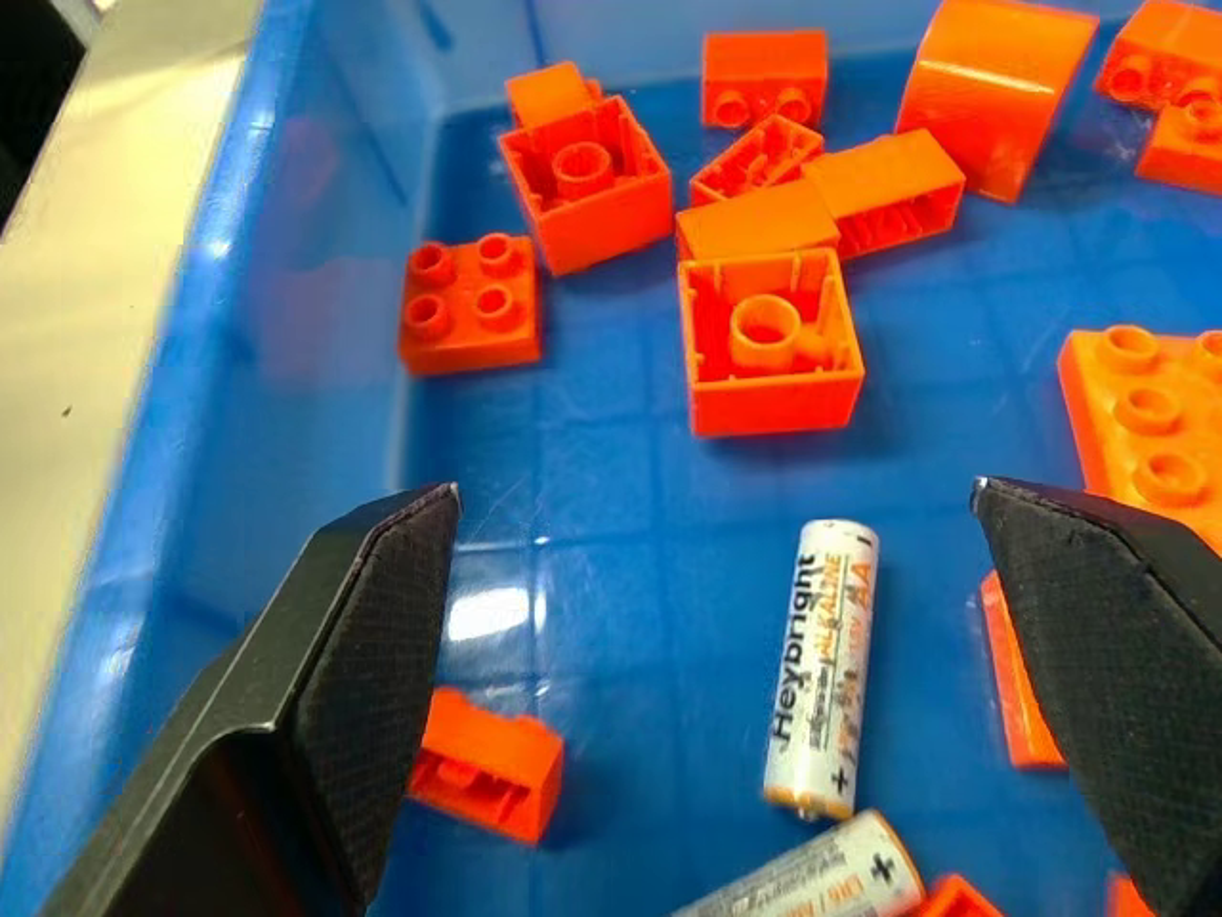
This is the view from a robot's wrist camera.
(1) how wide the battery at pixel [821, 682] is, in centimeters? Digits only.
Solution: 1.3
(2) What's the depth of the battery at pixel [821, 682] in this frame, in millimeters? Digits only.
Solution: 121
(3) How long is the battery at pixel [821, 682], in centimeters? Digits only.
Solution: 4.9
